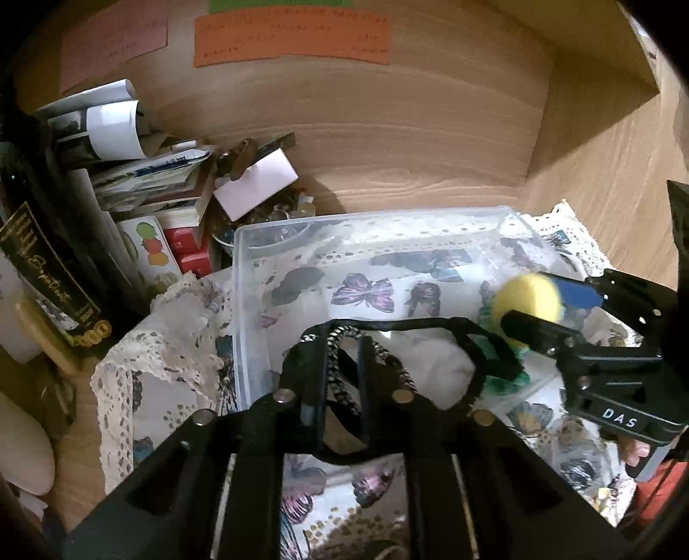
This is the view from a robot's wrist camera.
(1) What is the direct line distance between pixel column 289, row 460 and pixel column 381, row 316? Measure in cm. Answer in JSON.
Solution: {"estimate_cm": 13.4}
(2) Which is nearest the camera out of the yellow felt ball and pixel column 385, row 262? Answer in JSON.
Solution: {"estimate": "yellow felt ball"}
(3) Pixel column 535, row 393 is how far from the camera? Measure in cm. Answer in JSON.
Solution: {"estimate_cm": 16.2}
